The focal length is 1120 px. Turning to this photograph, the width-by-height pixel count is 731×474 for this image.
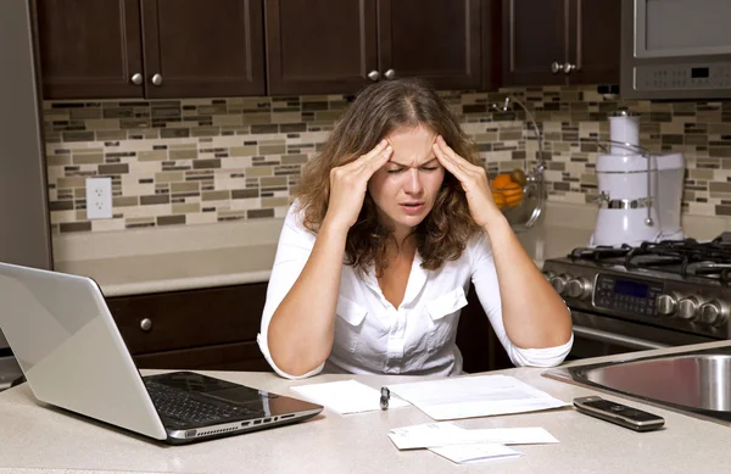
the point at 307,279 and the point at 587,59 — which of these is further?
the point at 587,59

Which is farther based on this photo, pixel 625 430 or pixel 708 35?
pixel 708 35

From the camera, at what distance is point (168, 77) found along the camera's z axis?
11.4 ft

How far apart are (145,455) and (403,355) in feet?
3.05

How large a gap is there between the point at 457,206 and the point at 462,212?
2 cm

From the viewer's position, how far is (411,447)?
1.62 meters

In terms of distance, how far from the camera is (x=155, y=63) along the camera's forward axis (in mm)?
3439

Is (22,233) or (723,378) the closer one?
(723,378)

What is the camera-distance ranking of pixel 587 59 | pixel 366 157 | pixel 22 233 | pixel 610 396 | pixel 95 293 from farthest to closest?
pixel 587 59
pixel 22 233
pixel 366 157
pixel 610 396
pixel 95 293

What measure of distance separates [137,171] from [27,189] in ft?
2.77

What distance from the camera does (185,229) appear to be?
3.94m

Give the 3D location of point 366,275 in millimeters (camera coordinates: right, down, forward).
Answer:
(1, 86, 2459)

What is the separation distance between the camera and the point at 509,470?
1525 mm

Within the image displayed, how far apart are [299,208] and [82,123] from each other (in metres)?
1.56

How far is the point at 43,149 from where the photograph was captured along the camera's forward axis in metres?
3.05

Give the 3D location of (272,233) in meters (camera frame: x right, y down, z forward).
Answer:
(-0.34, -0.01, 4.09)

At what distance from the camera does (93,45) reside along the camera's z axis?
3350 millimetres

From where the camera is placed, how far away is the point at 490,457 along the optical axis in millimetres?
1576

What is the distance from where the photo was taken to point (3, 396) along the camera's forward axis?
6.77 feet

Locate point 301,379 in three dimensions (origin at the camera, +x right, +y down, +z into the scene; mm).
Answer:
(-122, 271, 2131)

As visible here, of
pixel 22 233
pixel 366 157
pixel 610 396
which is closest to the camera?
pixel 610 396

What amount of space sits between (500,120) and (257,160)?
105 centimetres

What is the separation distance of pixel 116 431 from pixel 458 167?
0.93 meters
